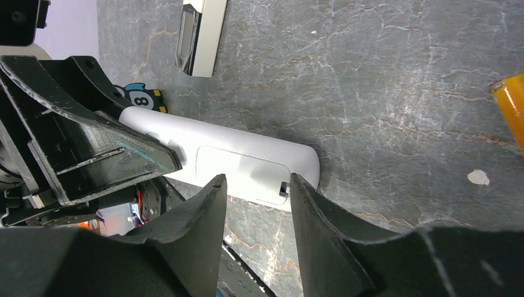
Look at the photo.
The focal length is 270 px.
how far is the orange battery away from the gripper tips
~111 mm
